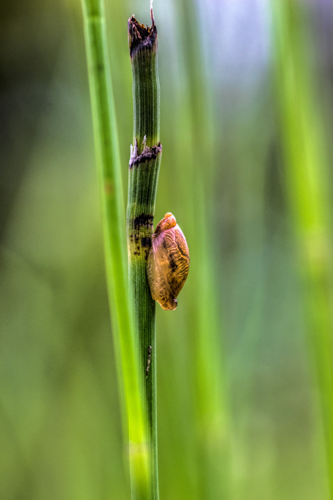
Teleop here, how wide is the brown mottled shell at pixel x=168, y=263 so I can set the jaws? approximately 0.006 m
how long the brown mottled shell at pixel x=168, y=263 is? approximately 0.014 m
